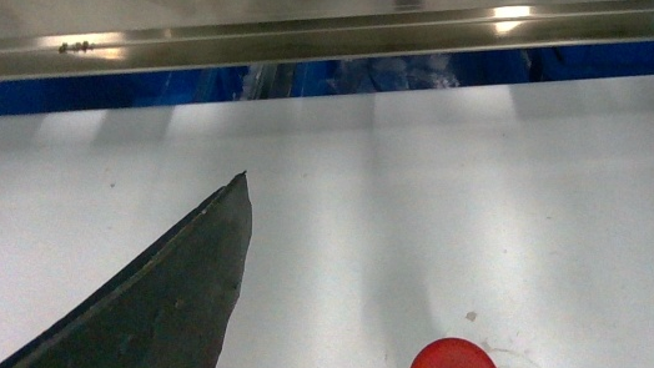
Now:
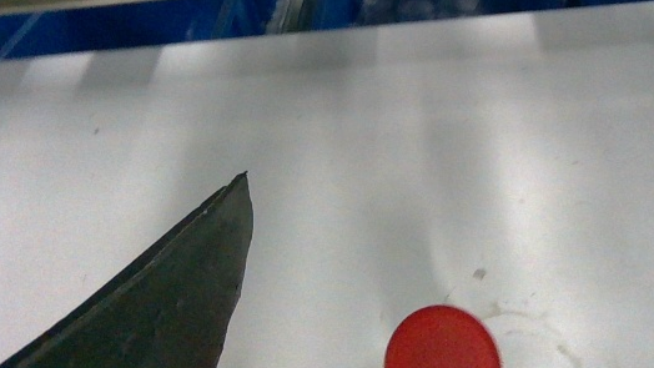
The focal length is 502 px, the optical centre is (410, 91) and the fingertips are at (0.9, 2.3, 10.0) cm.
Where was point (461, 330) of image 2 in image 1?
[469, 358]
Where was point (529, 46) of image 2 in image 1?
[507, 114]
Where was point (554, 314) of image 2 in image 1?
[536, 351]
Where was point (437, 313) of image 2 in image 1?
[448, 344]
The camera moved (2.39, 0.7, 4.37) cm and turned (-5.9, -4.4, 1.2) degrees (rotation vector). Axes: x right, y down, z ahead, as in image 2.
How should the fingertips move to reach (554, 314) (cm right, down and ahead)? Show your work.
In image 1: (536, 351)
Lens distortion: small, but the parallax is too slight for a reliable depth
Estimated depth ≈ 23.5 cm
Right of the camera ≈ 6.8 cm
Down from the camera ≈ 10.6 cm
Offset = (right, down, depth) - fingertips = (6.8, 10.6, 23.5) - (0.9, 2.3, 10.0) = (5.9, 8.3, 13.5) cm
If I closed now, would that point be between the fingertips? no
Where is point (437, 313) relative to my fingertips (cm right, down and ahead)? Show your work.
In image 1: (448, 344)
Lens distortion: small
Corrected for the turn = (448, 344) rotated by (5.9, 4.4, -1.2) degrees = (489, 283)
Disparity in x = 489 - 437 = 52 px
Pixels from centre = 489 - 410 = 79 px
Depth = (focal length × move right - pixels from centre × move ahead) / disparity = (502 × 2.39 - 79 × 4.37) / 52 = (1199.78 - 345.23) / 52 = 854.55 / 52 = 16.4 cm
Right of the camera = (x - centre x) × depth / focal length = (437 - 410) × 16.4 / 502 = 0.9 cm
Down from the camera = (y - centre y) × depth / focal length = (313 - 91) × 16.4 / 502 = 7.3 cm
Offset = (right, down, depth) - fingertips = (0.9, 7.3, 16.4) - (0.9, 2.3, 10.0) = (0.0, 5.0, 6.4) cm
If I closed now, would that point be between the fingertips? no
